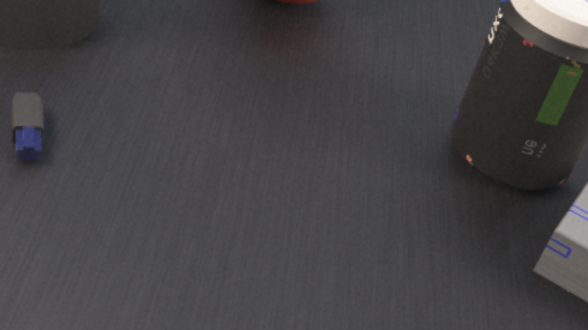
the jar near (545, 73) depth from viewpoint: 18.1 inches
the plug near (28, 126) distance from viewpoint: 17.5 inches
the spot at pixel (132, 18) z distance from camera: 22.0 inches
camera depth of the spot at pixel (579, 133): 19.0 inches
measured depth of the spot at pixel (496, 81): 18.9 inches
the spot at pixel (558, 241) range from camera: 17.4 inches
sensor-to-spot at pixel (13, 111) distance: 17.7 inches
